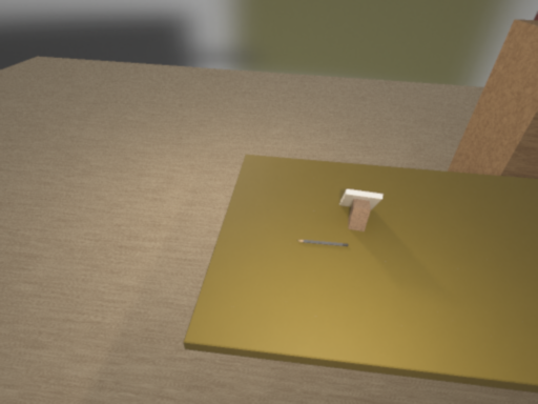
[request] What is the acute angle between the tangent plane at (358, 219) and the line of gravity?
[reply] About 0 deg
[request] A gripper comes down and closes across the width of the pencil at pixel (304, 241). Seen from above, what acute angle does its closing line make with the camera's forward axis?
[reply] About 5 deg
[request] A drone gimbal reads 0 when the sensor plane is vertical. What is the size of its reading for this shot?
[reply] About 38 deg
